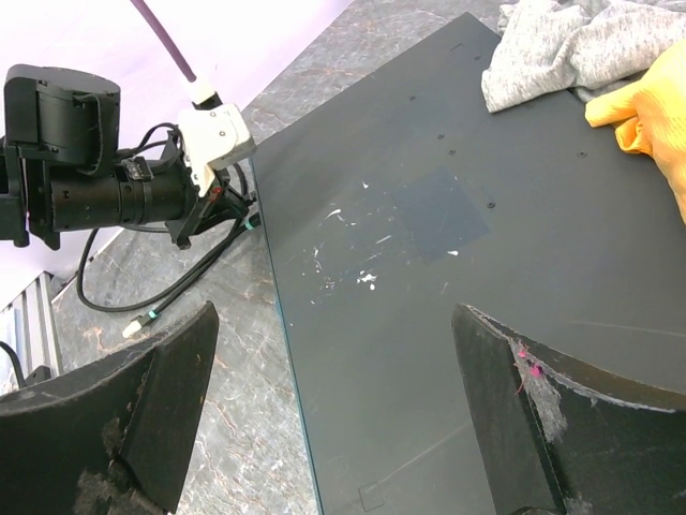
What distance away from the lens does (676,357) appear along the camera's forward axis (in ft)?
0.69

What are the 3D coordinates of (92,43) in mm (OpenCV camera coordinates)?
(-340, -294, 567)

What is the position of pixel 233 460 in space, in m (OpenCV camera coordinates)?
(-0.090, 0.168, 0.346)

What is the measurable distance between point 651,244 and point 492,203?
0.10 m

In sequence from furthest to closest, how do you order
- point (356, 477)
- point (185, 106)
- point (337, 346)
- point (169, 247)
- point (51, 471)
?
1. point (185, 106)
2. point (169, 247)
3. point (337, 346)
4. point (356, 477)
5. point (51, 471)

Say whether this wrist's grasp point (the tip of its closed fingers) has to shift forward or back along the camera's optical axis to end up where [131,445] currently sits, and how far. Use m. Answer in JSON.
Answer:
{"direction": "back", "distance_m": 0.062}

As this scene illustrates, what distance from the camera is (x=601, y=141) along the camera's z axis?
0.948ft

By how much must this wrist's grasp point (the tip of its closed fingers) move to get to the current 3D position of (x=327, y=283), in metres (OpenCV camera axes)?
(-0.009, -0.001, 0.190)

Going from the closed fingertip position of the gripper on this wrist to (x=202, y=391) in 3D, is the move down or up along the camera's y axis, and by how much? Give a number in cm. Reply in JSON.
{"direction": "down", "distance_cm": 2.1}

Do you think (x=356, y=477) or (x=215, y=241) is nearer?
(x=356, y=477)

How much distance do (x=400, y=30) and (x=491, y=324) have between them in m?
0.55

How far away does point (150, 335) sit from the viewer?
0.48m

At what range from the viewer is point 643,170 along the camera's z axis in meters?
0.27

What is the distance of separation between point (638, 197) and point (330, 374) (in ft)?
0.75

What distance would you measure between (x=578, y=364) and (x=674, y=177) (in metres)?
0.19

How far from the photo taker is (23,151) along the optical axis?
11.33 inches

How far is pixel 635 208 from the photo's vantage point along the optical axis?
0.26 m

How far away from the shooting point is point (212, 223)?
0.45 meters

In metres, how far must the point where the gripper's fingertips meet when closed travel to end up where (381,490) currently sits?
0.15

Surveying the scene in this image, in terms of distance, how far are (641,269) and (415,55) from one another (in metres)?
0.31

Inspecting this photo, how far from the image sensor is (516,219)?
0.953 feet

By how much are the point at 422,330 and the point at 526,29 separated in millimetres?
268

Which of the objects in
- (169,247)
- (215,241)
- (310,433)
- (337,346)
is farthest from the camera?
(169,247)

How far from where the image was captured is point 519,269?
0.27 meters

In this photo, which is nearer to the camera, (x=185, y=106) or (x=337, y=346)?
(x=337, y=346)

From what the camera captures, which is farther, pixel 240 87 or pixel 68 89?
pixel 240 87

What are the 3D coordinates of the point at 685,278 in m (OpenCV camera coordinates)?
(0.187, 0.011, 0.225)
